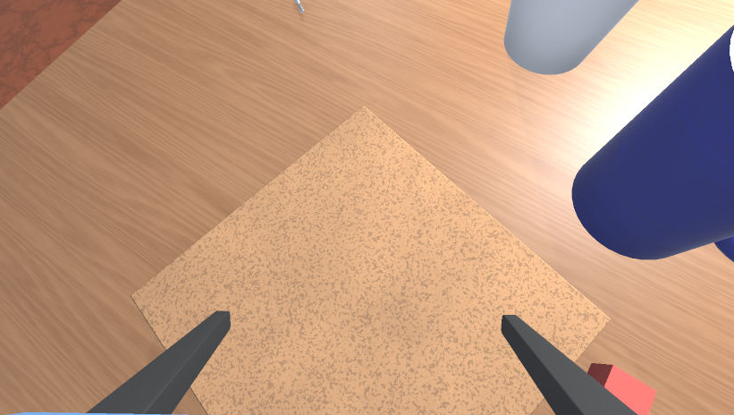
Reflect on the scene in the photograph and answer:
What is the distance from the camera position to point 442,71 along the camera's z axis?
0.261 meters

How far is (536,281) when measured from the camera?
0.574 feet

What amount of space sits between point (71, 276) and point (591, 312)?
0.290 metres

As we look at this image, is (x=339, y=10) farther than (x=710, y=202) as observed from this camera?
Yes

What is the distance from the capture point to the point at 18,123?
26.6 centimetres

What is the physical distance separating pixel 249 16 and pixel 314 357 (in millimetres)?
263

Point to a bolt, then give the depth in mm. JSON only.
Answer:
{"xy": [299, 4], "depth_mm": 287}

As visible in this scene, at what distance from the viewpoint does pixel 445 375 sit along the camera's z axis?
16.3 centimetres

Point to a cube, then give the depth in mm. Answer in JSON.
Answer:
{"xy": [624, 387], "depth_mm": 167}

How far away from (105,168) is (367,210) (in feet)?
0.624

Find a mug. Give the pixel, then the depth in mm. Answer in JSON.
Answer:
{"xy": [673, 166], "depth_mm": 146}

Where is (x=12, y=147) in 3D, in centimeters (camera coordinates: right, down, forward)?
(-25.5, -4.3, 25.9)

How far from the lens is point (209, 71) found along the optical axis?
0.895 feet

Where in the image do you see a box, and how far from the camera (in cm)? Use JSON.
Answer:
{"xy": [366, 293], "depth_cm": 17.7}

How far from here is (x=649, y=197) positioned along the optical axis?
163 millimetres

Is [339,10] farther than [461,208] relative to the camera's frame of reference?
Yes

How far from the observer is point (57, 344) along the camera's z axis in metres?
0.207

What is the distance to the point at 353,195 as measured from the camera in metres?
0.196

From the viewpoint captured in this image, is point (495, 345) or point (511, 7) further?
point (511, 7)

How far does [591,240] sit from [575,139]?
0.218ft

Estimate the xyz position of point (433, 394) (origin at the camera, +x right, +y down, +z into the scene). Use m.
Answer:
(0.029, 0.082, 0.160)
